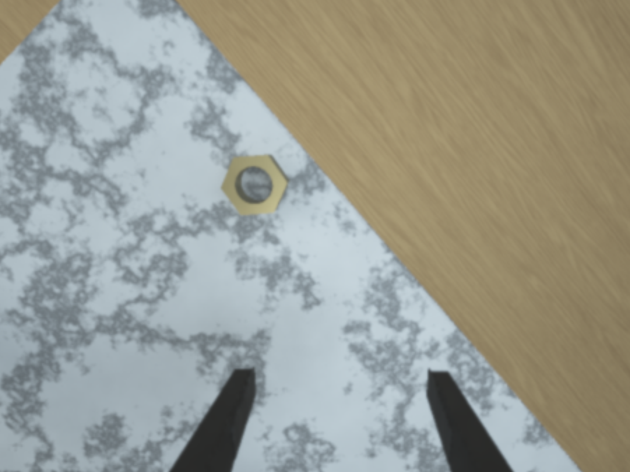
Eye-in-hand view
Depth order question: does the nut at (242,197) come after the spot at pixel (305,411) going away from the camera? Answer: Nope
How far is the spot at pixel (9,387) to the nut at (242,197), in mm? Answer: 248 mm
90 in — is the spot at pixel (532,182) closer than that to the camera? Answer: Yep
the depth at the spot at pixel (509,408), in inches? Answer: 12.3 in
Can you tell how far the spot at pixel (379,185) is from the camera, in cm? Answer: 103.3 cm
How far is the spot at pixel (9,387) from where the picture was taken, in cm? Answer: 31.9 cm
